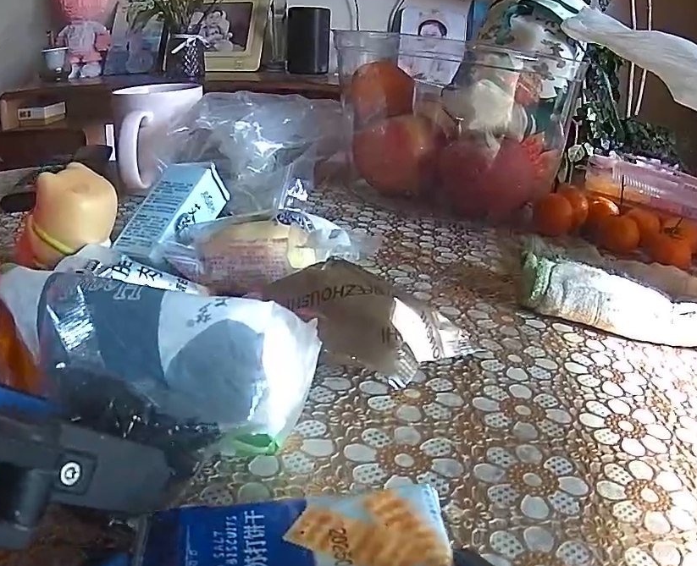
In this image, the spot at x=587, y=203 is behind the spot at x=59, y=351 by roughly 345mm.
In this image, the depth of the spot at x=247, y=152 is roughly 472mm.
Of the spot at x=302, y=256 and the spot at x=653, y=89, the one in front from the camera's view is the spot at x=302, y=256.
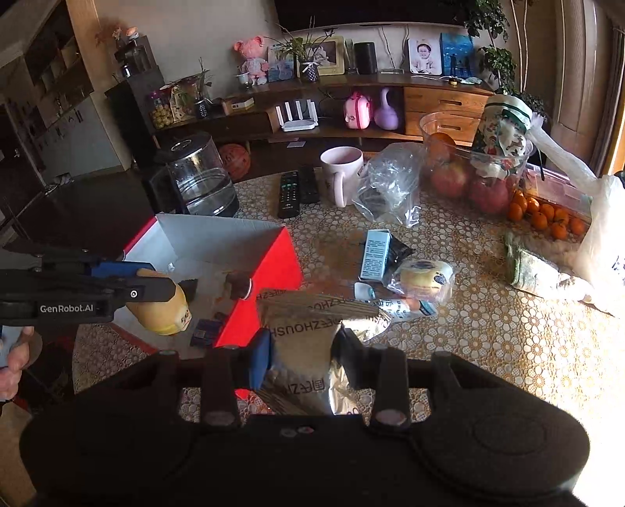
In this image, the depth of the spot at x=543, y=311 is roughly 320mm.
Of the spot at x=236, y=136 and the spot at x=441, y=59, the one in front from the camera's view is the spot at x=441, y=59.
